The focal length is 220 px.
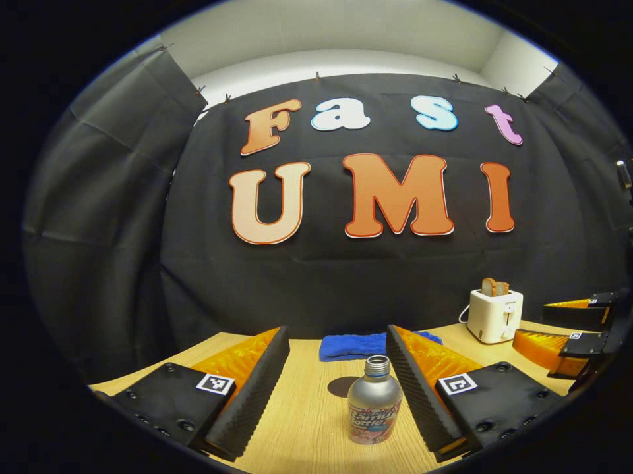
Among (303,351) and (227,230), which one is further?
(227,230)

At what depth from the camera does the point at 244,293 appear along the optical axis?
69.7cm

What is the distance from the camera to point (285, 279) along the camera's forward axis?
67.7 cm

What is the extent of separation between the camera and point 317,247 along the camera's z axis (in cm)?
67.0

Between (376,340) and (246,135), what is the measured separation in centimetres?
107.7

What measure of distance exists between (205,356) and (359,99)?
1279mm

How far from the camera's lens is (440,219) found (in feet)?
1.969

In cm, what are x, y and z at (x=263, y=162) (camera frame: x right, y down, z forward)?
(-22.1, -34.5, 79.4)

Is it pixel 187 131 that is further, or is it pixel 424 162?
pixel 187 131

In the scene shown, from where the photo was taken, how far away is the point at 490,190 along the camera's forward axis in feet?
1.776

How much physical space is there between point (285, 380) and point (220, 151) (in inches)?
40.57

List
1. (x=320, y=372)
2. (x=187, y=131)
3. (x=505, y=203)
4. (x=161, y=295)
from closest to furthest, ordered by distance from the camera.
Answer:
(x=320, y=372) < (x=505, y=203) < (x=161, y=295) < (x=187, y=131)

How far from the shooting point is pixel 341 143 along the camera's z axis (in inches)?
28.70

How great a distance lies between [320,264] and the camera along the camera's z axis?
661 mm

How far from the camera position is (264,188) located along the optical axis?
29.84 inches

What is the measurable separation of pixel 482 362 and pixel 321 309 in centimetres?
52.3

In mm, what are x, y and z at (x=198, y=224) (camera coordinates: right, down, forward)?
(-482, -57, 766)
